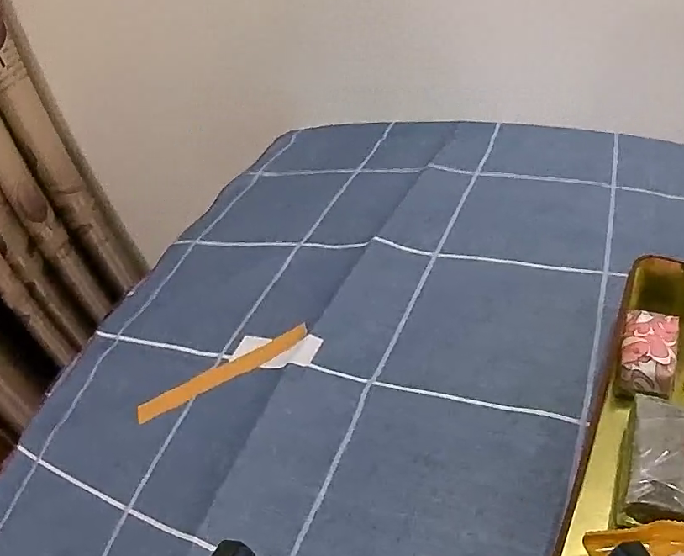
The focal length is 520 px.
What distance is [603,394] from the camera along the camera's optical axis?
0.644 feet

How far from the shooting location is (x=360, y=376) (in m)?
0.305

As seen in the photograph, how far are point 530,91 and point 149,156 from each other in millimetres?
611

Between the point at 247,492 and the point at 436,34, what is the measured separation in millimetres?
470

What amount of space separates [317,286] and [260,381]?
90 mm

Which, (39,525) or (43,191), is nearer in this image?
(39,525)

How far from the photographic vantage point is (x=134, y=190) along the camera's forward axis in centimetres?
90.5

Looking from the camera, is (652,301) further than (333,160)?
No

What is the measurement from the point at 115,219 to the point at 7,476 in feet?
2.387

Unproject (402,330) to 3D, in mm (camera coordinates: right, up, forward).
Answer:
(38, -34, 327)

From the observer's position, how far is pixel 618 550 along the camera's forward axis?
8.5 cm

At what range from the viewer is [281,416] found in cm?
29.5

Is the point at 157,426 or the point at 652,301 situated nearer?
the point at 652,301

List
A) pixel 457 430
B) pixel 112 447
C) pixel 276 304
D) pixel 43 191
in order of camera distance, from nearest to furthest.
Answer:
pixel 457 430 < pixel 112 447 < pixel 276 304 < pixel 43 191

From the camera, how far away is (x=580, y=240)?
0.355 meters

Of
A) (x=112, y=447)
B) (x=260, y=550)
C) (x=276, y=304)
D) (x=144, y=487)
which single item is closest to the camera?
(x=260, y=550)

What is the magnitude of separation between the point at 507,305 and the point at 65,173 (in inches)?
34.32

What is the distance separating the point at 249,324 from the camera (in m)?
0.378

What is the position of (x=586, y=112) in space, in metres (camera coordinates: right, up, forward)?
(0.238, 0.185, 0.478)

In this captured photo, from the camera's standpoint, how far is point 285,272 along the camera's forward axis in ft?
1.361

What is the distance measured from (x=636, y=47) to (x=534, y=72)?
10.8 centimetres

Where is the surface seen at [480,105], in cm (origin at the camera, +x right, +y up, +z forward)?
(14.1, 19.4, 53.4)

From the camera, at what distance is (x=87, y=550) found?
0.265m
